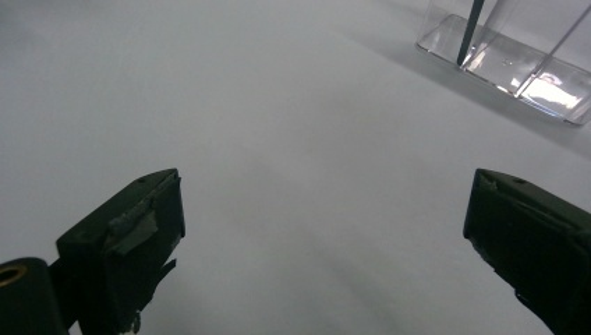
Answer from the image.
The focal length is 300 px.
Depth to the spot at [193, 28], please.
Around 27.6 cm.
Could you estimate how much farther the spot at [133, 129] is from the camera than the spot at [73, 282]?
Around 16.2 cm.
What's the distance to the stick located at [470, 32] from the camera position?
Around 20.6 cm.
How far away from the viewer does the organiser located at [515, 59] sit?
Around 22.9 cm.
